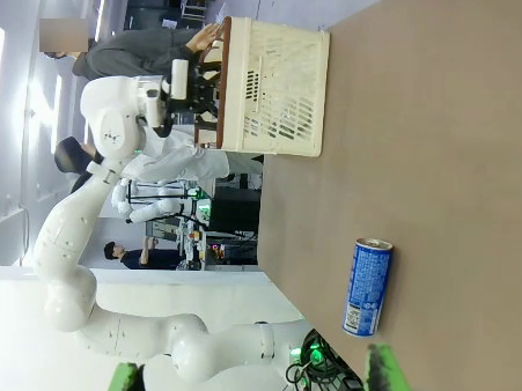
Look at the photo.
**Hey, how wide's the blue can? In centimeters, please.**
5.0 cm

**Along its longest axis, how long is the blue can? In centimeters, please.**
14.1 cm

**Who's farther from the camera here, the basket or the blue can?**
The basket

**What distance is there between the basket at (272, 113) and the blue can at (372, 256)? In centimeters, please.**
35.3 cm

